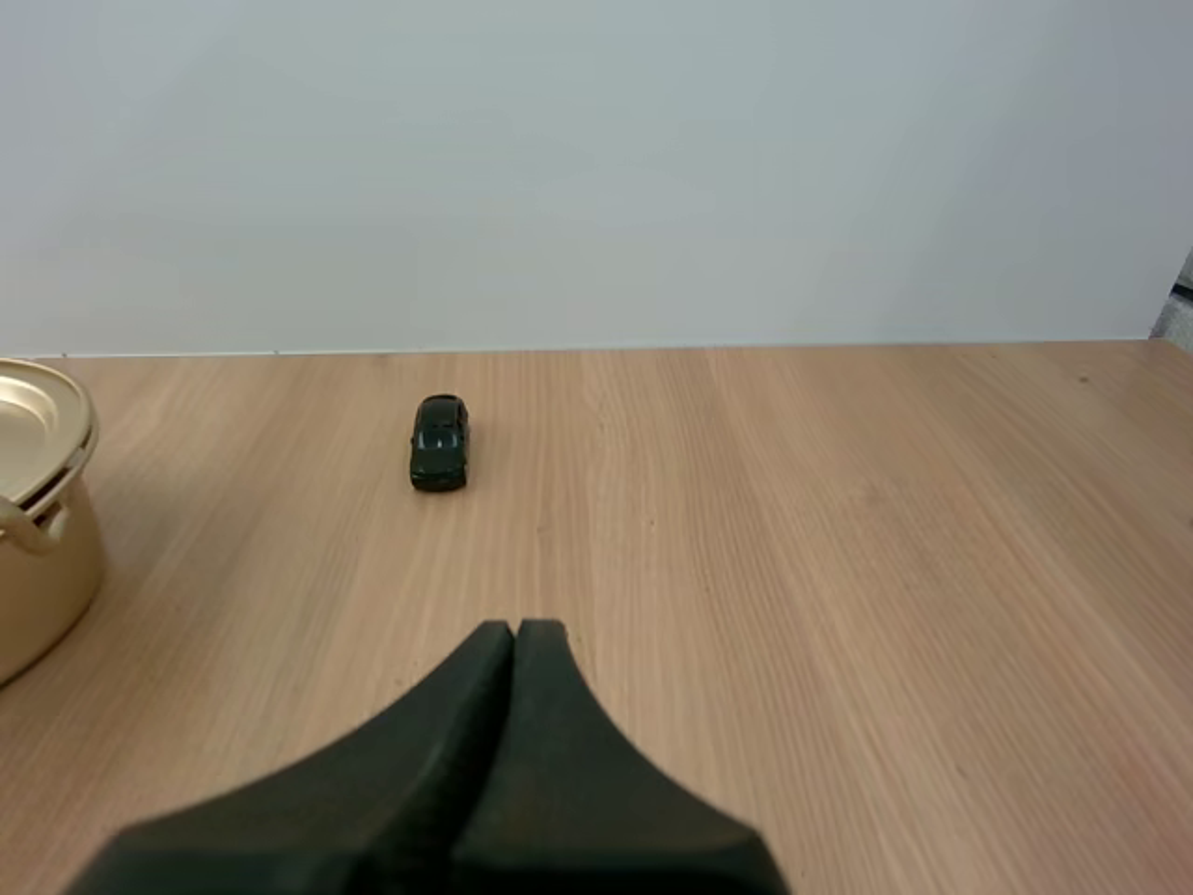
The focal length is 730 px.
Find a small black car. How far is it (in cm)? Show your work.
Position in the image: (440, 424)
Edge pixels: (412, 442), (468, 442)
Size in the image = 468 - 412 = 56 px
Actual size ~ 2.8 cm
Depth = focal length * actual size / size in the image = 730 * 2.8 / 56 = 36.5 cm
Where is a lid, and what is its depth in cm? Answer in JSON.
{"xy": [43, 405], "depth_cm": 29.2}
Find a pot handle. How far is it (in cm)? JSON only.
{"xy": [19, 526], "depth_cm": 23.3}
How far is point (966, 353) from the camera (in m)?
0.488
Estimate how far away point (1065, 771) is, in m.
0.238
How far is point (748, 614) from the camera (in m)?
0.294
